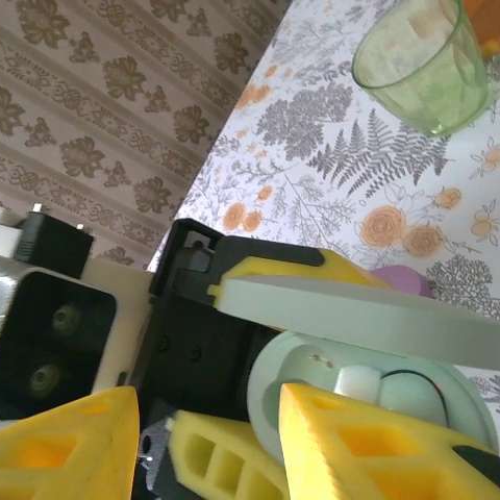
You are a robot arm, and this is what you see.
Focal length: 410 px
forward TCP travel left to the translucent green plastic tumbler	12.0 inches.
left or right from the gripper to the translucent green plastic tumbler	Right.
